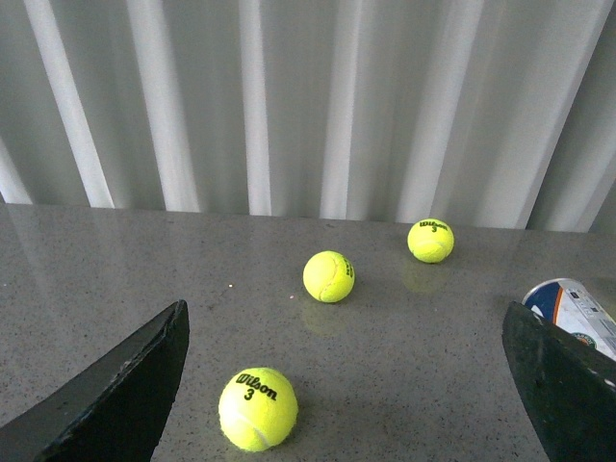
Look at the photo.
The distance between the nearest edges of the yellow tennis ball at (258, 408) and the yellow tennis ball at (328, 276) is 15.5 centimetres.
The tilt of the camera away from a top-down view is 60 deg.
